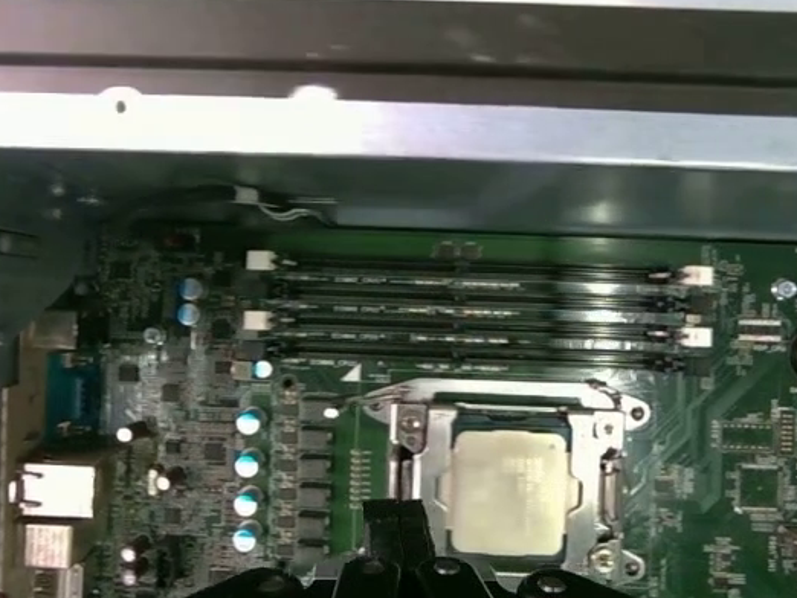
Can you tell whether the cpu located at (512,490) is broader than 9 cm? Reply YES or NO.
NO

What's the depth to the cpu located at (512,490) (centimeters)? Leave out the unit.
20.9

